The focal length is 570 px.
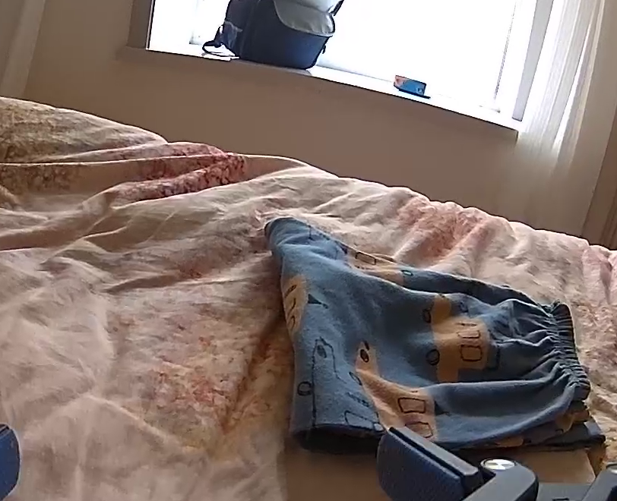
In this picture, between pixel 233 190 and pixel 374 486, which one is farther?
pixel 233 190

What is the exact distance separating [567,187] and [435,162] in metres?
0.447

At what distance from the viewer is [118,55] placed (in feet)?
5.447

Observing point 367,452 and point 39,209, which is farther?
point 39,209

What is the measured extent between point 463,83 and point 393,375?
2330mm

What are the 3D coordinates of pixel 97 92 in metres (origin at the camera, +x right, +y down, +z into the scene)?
(-0.666, -0.525, 1.694)

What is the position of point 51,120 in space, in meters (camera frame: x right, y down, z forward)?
(-0.268, -0.144, 0.545)

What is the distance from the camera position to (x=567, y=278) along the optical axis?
564mm

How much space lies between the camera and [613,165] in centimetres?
161.3

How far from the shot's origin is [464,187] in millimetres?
1825

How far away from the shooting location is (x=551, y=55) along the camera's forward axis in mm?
1646

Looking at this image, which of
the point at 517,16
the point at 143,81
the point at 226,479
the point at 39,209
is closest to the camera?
the point at 226,479

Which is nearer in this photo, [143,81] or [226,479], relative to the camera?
[226,479]

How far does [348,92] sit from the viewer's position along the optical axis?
1740 mm

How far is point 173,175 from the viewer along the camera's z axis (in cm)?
53.3

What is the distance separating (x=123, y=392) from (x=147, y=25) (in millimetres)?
1633

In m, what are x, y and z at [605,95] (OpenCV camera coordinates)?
(0.956, -0.492, 1.557)

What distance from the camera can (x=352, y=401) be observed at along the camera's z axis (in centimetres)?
28.0

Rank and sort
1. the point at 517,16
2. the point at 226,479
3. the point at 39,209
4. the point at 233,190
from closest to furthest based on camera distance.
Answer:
the point at 226,479 → the point at 39,209 → the point at 233,190 → the point at 517,16

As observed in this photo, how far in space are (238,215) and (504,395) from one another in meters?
0.267

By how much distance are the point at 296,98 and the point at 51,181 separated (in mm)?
1352

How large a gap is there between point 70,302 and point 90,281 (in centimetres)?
3.2

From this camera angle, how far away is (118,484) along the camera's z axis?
0.221 meters
